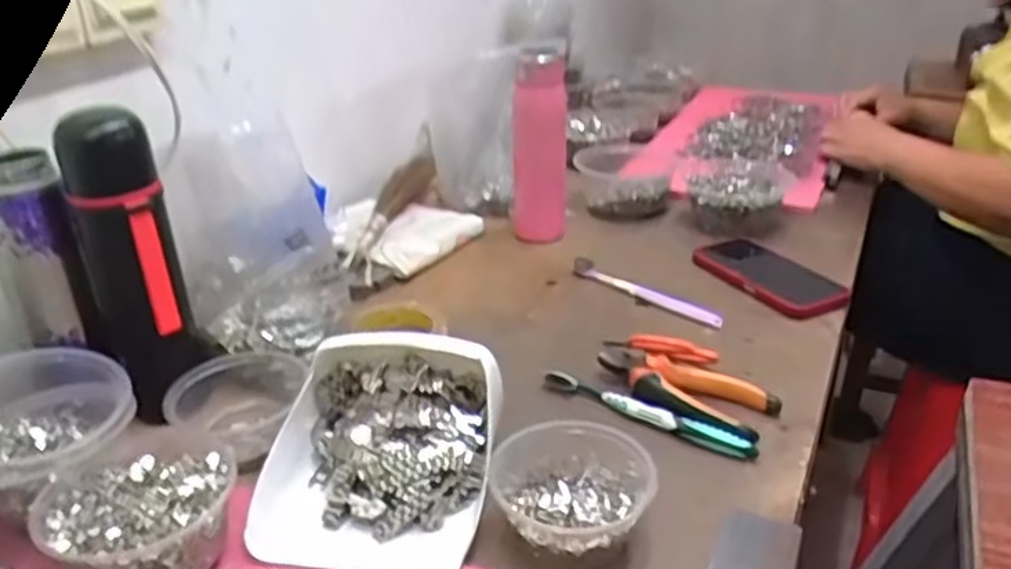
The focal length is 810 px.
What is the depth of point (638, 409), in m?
0.648
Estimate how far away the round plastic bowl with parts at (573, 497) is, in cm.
54.2
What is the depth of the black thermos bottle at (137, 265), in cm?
63.1
